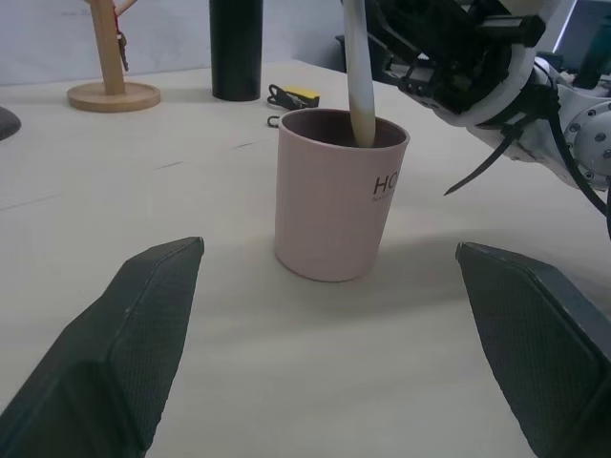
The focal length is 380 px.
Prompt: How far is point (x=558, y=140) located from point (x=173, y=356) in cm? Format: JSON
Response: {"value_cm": 26.4}

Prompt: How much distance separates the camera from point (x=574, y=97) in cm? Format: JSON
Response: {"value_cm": 23.8}

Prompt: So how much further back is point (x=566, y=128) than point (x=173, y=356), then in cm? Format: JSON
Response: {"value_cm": 16.5}

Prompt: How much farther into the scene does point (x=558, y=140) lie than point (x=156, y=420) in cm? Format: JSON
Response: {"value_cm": 16.9}

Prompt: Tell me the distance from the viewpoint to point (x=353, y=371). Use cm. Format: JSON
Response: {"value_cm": 18.6}

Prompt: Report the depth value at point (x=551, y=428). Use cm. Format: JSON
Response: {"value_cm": 6.6}

